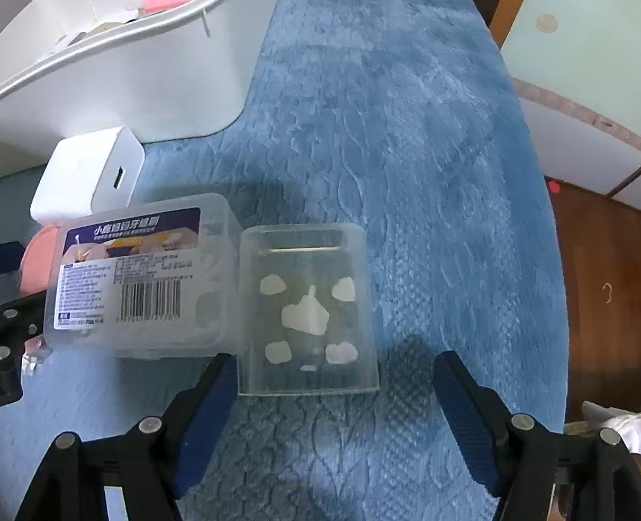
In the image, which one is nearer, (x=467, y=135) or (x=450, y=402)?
(x=450, y=402)

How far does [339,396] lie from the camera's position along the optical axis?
0.393 ft

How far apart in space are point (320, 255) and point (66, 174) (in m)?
0.139

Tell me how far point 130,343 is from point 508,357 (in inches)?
5.92

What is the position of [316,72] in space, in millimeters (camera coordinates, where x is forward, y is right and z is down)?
(177, -4, -115)

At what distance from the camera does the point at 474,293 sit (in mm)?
131

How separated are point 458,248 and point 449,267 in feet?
0.035

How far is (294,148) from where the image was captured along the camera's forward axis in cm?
15.8

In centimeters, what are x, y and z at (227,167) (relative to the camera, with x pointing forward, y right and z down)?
(15.5, -4.7, -4.7)

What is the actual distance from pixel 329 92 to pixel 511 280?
0.459 ft

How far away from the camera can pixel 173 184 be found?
153 mm

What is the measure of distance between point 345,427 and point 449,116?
6.63 inches

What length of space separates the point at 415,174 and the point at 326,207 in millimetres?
47

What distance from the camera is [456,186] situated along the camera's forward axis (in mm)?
149

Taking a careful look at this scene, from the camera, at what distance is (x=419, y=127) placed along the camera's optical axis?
0.161 meters

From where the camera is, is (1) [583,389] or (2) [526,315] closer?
(2) [526,315]

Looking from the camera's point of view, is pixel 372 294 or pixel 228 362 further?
pixel 372 294

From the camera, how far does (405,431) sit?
11.4cm

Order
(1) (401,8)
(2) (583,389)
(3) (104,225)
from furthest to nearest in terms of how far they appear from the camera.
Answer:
(2) (583,389), (1) (401,8), (3) (104,225)

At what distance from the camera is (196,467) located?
6.8cm

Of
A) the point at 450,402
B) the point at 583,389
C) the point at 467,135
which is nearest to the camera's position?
the point at 450,402

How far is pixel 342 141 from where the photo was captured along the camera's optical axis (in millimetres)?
159

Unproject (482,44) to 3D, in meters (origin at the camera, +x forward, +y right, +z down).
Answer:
(0.193, 0.124, -0.171)
